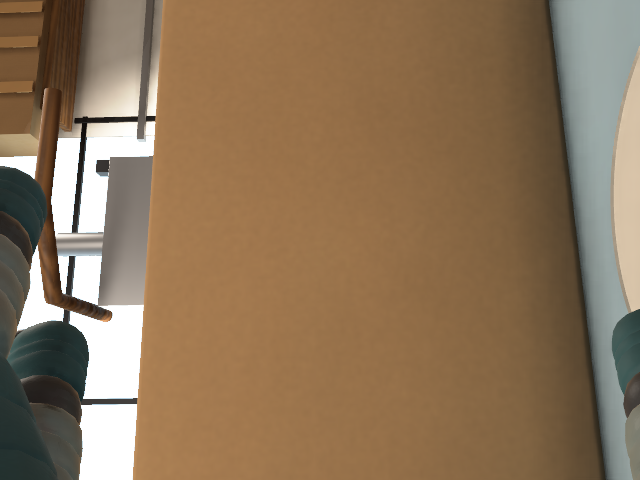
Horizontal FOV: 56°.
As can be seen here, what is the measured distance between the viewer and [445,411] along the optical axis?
36.3cm

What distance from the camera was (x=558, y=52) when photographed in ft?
1.375

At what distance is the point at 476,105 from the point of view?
412mm

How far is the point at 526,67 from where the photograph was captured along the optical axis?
417mm

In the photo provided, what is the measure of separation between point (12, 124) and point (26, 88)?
19.0 centimetres

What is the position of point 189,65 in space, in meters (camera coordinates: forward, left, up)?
(0.429, 0.092, 0.123)

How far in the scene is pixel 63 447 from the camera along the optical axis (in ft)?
0.351

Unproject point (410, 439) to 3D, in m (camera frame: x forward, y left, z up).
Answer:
(0.360, -0.054, -0.118)

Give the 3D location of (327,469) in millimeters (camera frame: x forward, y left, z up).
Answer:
(358, -4, -135)

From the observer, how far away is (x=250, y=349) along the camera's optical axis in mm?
377

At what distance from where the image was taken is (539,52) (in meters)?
0.420

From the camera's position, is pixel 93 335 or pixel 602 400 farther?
pixel 93 335

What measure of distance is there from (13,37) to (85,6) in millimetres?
623

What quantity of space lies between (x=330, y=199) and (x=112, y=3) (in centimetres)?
362.8

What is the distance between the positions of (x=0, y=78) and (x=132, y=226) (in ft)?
4.360

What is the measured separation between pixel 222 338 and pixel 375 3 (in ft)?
0.846

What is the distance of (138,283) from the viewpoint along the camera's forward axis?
7.540ft

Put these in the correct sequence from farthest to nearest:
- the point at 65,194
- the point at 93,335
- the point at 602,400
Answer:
the point at 65,194 → the point at 93,335 → the point at 602,400

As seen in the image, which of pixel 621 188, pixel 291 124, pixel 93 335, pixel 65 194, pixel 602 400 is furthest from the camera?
pixel 65 194

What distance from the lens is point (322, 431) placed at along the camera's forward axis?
14.30 inches

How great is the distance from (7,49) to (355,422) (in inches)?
130.69

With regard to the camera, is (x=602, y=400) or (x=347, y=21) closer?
(x=602, y=400)

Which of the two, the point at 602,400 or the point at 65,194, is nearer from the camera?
the point at 602,400
